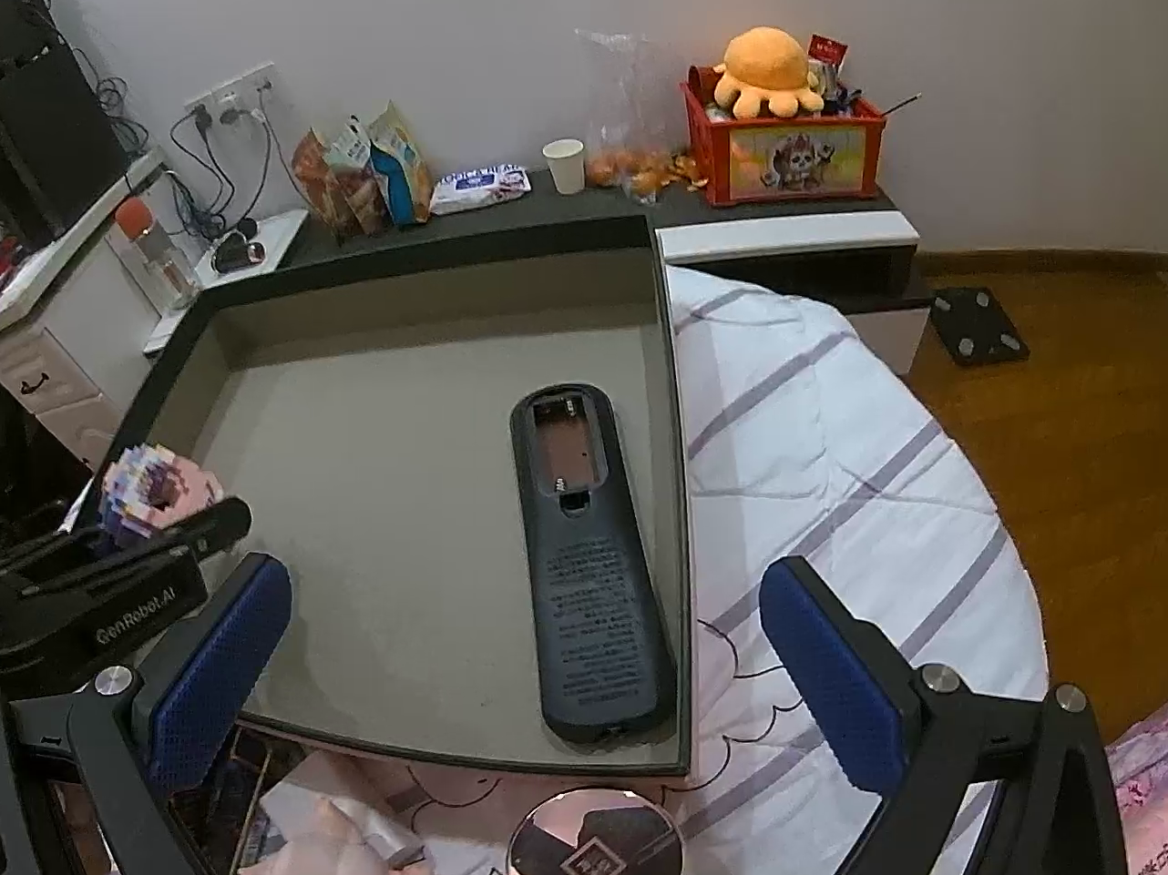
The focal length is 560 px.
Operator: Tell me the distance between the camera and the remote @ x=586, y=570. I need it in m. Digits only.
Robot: 0.196
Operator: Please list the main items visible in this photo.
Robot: The photo shows a remote control in a shallow tray, a striped cloth, a round shiny object, gripper jaws, a plush toy, a red box, a paper cup and several packages.
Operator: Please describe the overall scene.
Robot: A gripper with blue pads is positioned over a surface covered with a striped white cloth, on which a shallow dark-rimmed tray rests. The setting appears to be a room in a home, with a low cabinet holding assorted household items along a plain wall. A wooden floor is visible on the right, and cables hang from wall sockets on the left.
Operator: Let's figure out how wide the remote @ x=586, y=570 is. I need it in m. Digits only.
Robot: 0.043
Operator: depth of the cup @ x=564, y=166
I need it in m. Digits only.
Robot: 0.964
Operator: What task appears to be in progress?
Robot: Possibly handling a remote control's batteries
